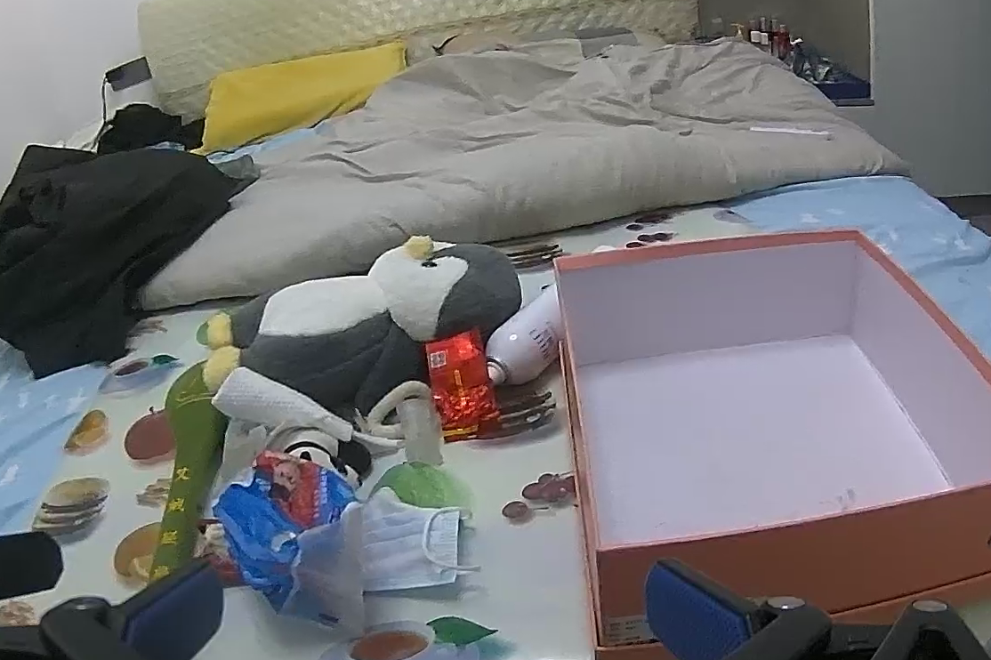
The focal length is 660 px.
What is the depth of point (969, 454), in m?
0.374
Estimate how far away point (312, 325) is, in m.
0.608
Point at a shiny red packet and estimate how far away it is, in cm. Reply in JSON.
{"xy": [466, 405], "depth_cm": 59.3}
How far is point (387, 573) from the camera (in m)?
0.469
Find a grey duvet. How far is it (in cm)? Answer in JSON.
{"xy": [609, 143], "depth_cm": 85.3}
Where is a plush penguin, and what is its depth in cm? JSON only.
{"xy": [337, 340], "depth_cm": 60.5}
